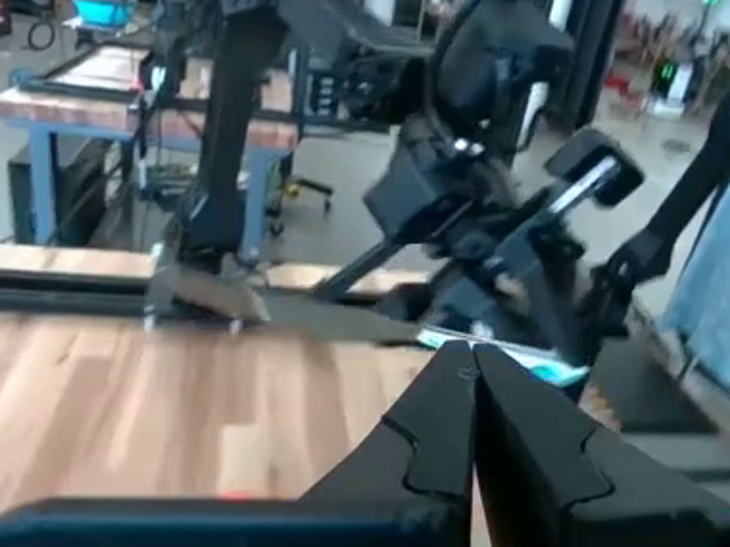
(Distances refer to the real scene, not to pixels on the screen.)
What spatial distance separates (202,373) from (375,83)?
43.8 centimetres

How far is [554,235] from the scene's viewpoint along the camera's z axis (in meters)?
0.339

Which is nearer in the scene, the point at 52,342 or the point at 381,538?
the point at 381,538

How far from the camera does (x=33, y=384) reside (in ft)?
2.214

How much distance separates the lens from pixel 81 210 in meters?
2.264

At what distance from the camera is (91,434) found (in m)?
0.623

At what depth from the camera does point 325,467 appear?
2.050 feet

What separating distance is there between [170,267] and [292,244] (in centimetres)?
216.2

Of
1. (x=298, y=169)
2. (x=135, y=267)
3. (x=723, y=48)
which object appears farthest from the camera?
(x=723, y=48)

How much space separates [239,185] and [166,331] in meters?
0.211

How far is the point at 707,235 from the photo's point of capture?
92.06 inches

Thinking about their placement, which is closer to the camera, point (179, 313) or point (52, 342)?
point (52, 342)

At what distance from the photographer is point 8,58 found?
5308 mm

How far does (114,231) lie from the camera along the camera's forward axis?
268.6 centimetres

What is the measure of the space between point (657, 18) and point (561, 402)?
20.349 feet

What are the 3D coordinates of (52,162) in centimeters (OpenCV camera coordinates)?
(-85.8, -30.7, 176.9)

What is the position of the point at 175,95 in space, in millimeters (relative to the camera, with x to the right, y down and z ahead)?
(-527, -500, 1775)

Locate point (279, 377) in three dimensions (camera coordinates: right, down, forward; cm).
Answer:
(-10.0, 12.3, 74.5)

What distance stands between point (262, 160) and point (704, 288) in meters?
1.765

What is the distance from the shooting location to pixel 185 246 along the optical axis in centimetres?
77.4

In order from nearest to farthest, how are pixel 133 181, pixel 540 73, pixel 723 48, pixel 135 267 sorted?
pixel 540 73 < pixel 135 267 < pixel 133 181 < pixel 723 48

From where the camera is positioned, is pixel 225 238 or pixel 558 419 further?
pixel 225 238

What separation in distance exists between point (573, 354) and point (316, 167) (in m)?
3.807
